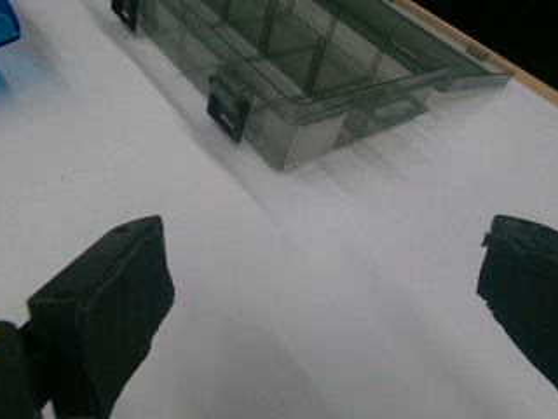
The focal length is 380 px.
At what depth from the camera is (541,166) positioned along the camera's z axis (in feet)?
0.853

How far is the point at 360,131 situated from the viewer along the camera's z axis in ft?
0.719

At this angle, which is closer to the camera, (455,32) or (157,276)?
(157,276)

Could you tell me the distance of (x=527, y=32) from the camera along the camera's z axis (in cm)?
170.0

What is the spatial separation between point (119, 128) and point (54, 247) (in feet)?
0.239

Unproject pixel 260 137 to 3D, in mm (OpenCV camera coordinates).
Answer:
(-9, -37, 192)

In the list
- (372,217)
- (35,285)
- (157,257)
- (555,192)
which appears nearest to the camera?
(157,257)

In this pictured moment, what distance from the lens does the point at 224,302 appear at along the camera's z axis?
0.145m

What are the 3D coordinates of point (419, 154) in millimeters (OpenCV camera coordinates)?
(89, -35, 237)

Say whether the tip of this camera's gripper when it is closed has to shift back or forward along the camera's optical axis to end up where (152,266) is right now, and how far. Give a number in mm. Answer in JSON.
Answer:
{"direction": "back", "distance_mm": 30}

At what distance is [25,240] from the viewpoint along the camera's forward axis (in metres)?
0.143

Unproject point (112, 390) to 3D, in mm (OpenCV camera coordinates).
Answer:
(-29, 31, 66)

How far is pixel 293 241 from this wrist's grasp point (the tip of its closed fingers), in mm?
59

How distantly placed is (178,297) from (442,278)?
0.119m

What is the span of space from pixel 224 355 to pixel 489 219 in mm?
166

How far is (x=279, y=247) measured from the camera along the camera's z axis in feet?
0.548

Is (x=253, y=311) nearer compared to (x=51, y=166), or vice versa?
(x=253, y=311)

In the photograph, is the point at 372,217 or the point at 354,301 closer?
the point at 354,301

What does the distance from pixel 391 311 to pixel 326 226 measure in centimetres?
4.9

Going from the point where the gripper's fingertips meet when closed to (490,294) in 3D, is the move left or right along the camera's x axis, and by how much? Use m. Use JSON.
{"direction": "right", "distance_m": 0.038}

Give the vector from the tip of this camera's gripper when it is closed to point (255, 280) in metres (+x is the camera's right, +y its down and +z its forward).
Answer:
(-0.022, 0.022, 0.042)

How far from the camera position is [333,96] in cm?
17.5

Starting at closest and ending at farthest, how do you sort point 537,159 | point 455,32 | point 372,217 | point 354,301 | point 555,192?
1. point 354,301
2. point 372,217
3. point 555,192
4. point 537,159
5. point 455,32

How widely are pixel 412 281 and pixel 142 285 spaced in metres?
0.130

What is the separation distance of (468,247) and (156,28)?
22.0 centimetres

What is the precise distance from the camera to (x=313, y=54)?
228 millimetres

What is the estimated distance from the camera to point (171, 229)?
0.161 meters
